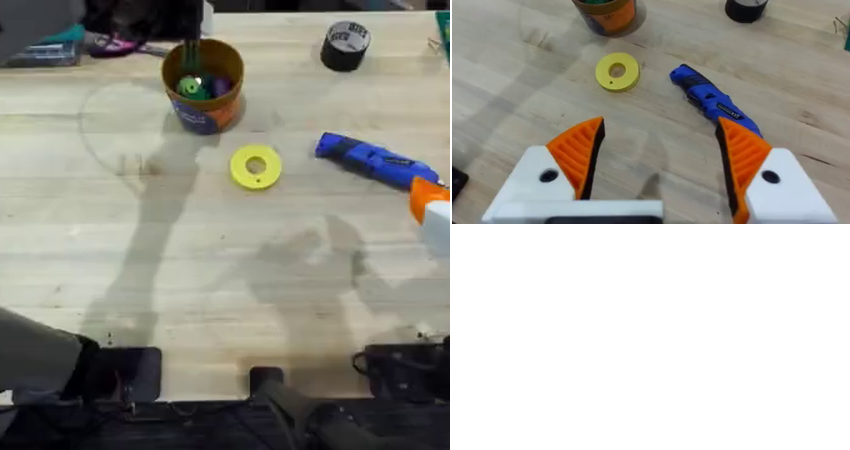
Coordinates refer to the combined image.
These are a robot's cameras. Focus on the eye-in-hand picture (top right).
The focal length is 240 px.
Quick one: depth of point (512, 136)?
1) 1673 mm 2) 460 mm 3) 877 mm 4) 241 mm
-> 2) 460 mm
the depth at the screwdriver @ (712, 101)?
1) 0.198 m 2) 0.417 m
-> 2) 0.417 m
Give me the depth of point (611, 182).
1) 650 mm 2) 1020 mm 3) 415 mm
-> 3) 415 mm
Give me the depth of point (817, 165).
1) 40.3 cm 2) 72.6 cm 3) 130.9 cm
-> 1) 40.3 cm
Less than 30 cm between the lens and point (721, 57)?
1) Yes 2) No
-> 2) No
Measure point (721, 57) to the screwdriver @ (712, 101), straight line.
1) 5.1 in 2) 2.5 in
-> 1) 5.1 in
